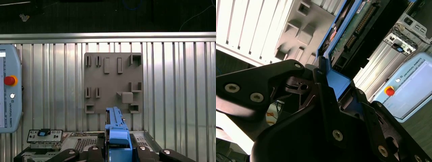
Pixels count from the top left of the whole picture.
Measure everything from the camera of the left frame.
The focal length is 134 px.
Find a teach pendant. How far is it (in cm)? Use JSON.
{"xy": [10, 91], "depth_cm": 43.5}
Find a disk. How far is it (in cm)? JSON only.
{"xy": [116, 130], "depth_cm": 12.6}
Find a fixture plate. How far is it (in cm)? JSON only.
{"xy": [113, 82], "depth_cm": 47.4}
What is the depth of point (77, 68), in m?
0.481
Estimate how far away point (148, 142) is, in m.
0.405
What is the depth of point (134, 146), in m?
0.116
